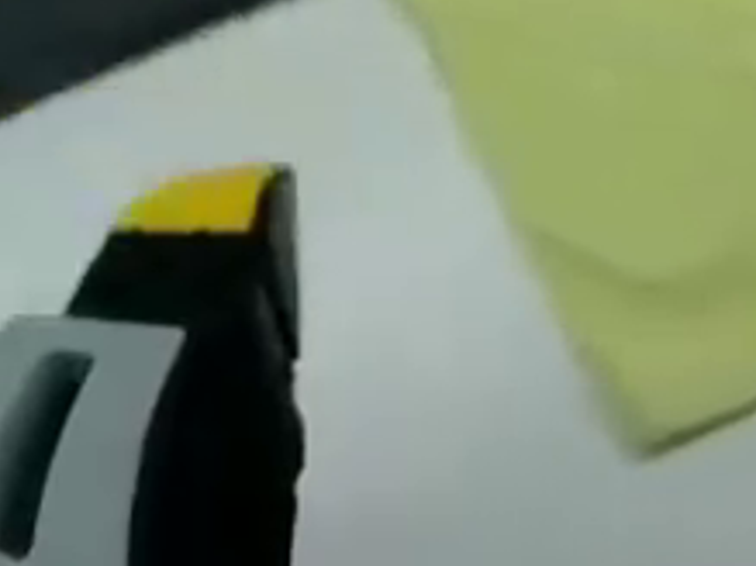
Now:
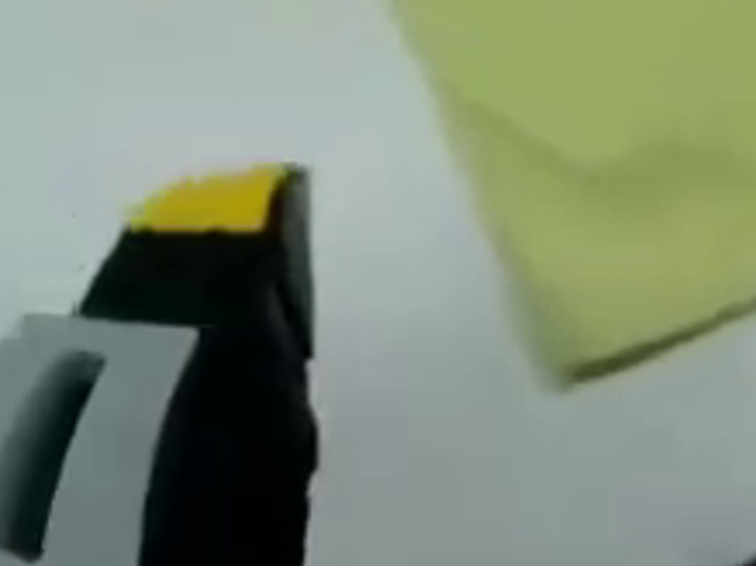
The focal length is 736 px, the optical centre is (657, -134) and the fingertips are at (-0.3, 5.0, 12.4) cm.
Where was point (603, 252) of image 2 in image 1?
[666, 347]
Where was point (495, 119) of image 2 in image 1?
[563, 243]
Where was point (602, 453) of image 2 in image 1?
[674, 510]
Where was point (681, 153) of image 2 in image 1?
[727, 262]
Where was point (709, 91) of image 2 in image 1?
[750, 207]
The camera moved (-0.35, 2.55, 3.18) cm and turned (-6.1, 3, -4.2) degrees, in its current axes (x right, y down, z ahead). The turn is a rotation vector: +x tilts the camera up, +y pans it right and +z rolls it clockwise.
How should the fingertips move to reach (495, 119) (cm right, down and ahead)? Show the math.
In image 1: (563, 243)
Lens distortion: too large to triangulate
Depth ~ 18.3 cm
Right of the camera ~ -4.3 cm
Down from the camera ~ 6.7 cm
Offset = (right, down, depth) - fingertips = (-4.3, 6.7, 18.3) - (-0.3, 5.0, 12.4) = (-4.0, 1.7, 5.9) cm
Would the fingertips close on that exact spot? no
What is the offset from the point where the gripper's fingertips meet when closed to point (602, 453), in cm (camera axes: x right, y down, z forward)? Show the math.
In image 1: (674, 510)
Lens distortion: too large to triangulate
Depth ~ 12.9 cm
Right of the camera ~ -1.3 cm
Down from the camera ~ 13.6 cm
Offset = (right, down, depth) - fingertips = (-1.3, 13.6, 12.9) - (-0.3, 5.0, 12.4) = (-1.0, 8.6, 0.5) cm
Would the fingertips close on that exact spot? no
